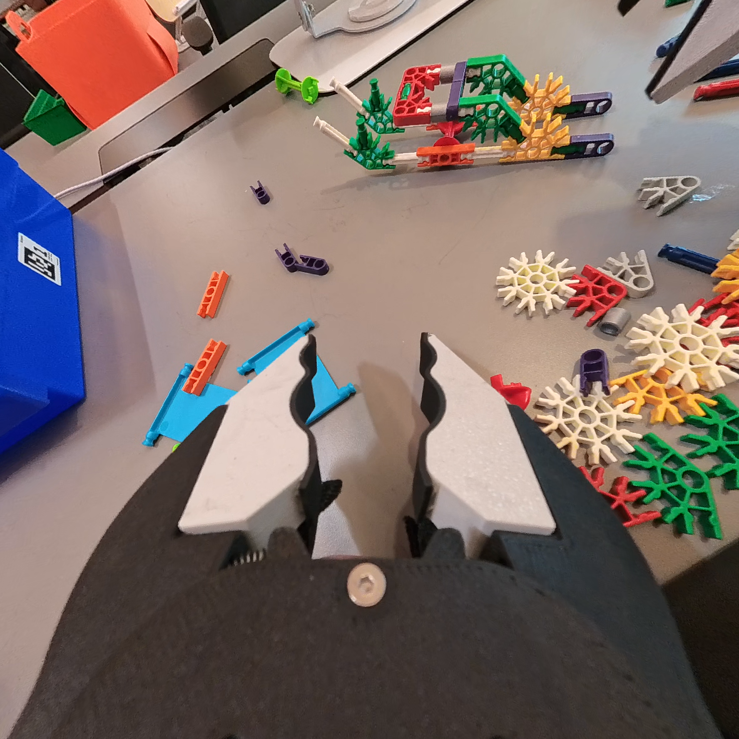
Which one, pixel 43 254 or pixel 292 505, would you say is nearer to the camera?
pixel 292 505

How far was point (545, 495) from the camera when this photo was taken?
0.07m

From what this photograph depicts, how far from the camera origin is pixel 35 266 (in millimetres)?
248

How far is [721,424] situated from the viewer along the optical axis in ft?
0.38

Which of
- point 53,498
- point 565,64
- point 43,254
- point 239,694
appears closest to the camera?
point 239,694

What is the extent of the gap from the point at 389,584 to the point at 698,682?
11.4 centimetres

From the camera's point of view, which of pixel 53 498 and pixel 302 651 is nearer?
pixel 302 651

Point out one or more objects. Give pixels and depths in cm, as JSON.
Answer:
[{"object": "blue bin", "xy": [36, 320], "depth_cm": 22.0}, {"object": "orange container", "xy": [96, 52], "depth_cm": 105.8}]

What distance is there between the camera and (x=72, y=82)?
111.0 centimetres

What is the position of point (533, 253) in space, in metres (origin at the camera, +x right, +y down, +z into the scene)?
(0.092, -0.065, 0.173)

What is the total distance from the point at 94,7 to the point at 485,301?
5.416 ft

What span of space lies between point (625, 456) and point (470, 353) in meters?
0.08

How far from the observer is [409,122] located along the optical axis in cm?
19.0

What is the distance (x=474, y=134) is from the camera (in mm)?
190

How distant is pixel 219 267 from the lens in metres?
0.24

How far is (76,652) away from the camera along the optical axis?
45 mm

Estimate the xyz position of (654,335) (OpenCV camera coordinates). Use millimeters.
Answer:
(123, -15, 134)

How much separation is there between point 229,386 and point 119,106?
5.547 feet
